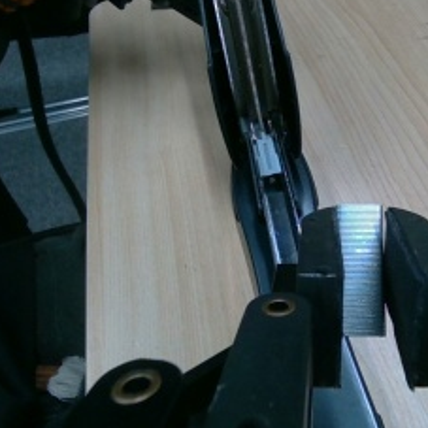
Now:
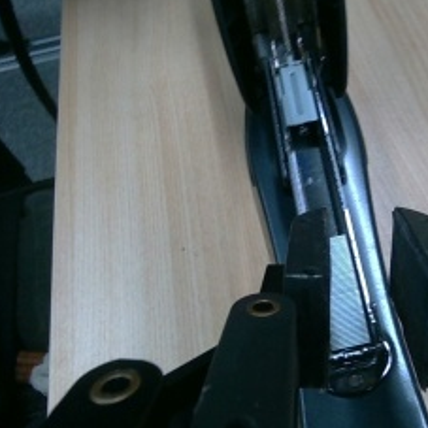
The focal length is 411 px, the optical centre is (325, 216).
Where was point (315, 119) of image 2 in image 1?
[280, 172]
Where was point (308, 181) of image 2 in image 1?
[275, 214]
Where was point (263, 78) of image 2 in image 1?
[244, 146]
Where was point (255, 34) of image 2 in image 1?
[239, 117]
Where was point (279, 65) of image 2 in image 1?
[256, 137]
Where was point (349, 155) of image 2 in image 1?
[305, 198]
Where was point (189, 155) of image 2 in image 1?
[189, 200]
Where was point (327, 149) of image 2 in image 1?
[288, 192]
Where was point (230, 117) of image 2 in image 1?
[220, 174]
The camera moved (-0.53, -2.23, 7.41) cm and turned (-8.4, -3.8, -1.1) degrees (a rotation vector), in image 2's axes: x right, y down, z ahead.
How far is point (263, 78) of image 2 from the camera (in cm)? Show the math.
Match in image 1: (244, 146)
Lens distortion: small
With the camera's turn undone = (244, 146) rotated by (8.4, 3.8, 1.1) degrees = (272, 82)
Shift in x = 272 - 263 = 9 px, too small to triangulate
Depth ~ 16.7 cm
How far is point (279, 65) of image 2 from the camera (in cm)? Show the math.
Match in image 1: (256, 137)
Lens distortion: small
With the camera's turn undone = (256, 137) rotated by (8.4, 3.8, 1.1) degrees = (284, 72)
Shift in y = 72 - 65 = 7 px, too small to triangulate
Depth ~ 16.3 cm
